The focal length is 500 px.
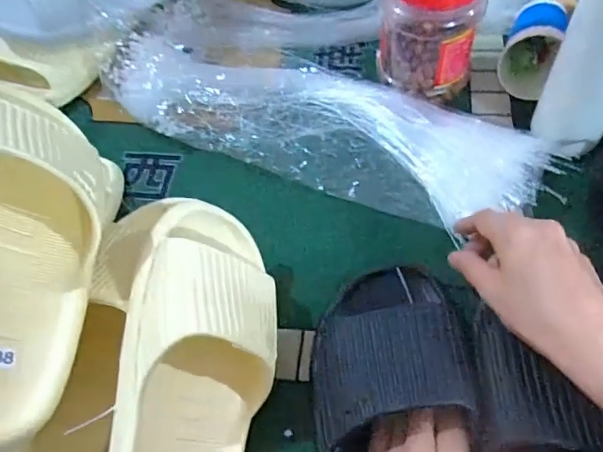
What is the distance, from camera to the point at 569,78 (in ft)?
1.359

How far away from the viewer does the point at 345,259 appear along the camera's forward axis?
426 millimetres

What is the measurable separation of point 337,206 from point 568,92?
226 millimetres

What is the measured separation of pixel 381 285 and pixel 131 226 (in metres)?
0.206

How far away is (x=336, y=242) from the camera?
1.420ft

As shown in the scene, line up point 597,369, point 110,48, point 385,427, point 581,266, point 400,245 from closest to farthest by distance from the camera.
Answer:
1. point 597,369
2. point 581,266
3. point 385,427
4. point 400,245
5. point 110,48

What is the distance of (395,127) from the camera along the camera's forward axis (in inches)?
18.75

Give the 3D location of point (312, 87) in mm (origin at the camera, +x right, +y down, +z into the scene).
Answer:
(12, -141, 511)

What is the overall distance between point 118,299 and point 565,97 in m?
0.398

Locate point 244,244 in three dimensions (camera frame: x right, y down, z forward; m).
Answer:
(-0.043, 0.014, 0.390)

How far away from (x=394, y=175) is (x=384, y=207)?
0.034 meters

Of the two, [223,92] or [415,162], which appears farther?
[223,92]

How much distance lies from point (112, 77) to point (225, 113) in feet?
0.356

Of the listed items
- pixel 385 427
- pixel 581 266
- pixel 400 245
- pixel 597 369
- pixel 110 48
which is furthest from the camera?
pixel 110 48

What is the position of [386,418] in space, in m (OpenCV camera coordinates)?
(0.057, 0.128, 0.332)

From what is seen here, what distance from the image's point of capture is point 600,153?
0.446 metres

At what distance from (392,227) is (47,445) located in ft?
1.016

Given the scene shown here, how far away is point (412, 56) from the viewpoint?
47.7 cm

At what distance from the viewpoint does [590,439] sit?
0.316m

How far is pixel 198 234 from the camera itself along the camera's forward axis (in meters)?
0.368

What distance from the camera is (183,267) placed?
1.060 ft

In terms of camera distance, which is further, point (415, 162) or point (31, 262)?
point (415, 162)

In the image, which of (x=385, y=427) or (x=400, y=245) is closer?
(x=385, y=427)
